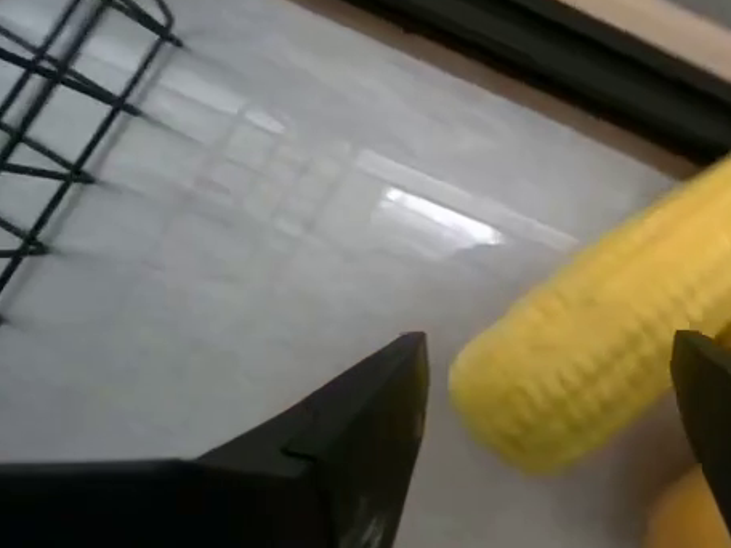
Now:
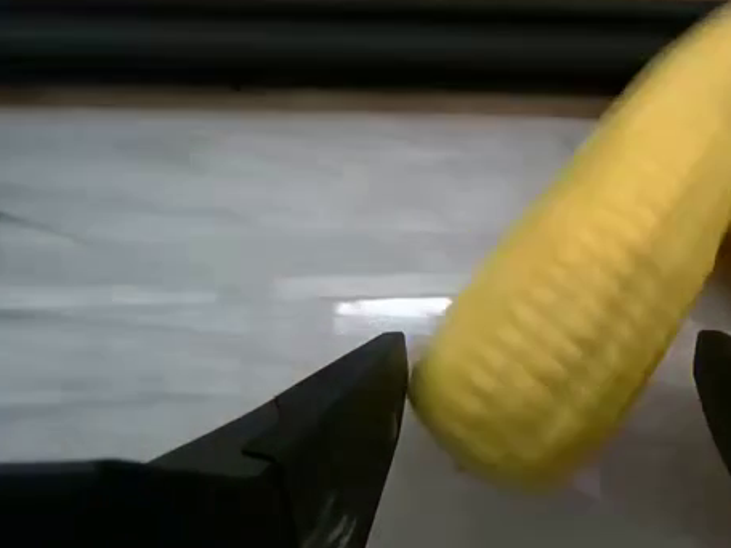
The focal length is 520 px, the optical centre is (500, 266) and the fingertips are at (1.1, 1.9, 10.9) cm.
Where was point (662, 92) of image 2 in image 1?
[721, 183]
